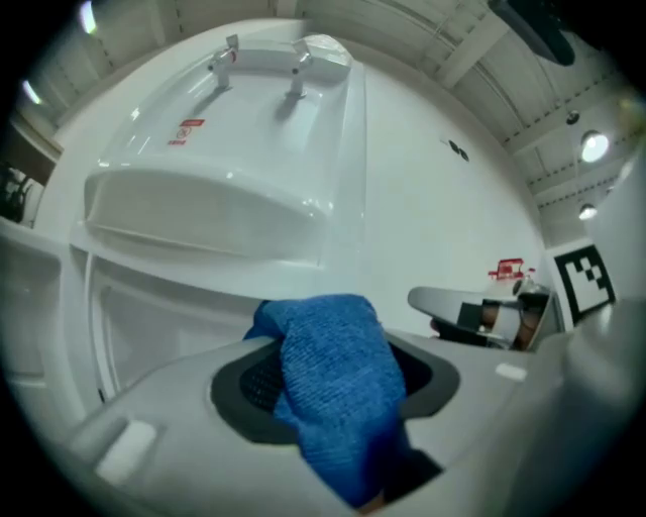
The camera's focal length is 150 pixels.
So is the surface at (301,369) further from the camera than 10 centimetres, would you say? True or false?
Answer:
False.
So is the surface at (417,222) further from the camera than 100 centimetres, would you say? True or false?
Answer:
False.
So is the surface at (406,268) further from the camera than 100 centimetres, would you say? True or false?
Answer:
False.
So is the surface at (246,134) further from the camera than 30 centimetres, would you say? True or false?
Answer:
False.
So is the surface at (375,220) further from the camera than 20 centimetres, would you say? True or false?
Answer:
True.
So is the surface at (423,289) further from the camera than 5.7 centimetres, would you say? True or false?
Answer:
True.
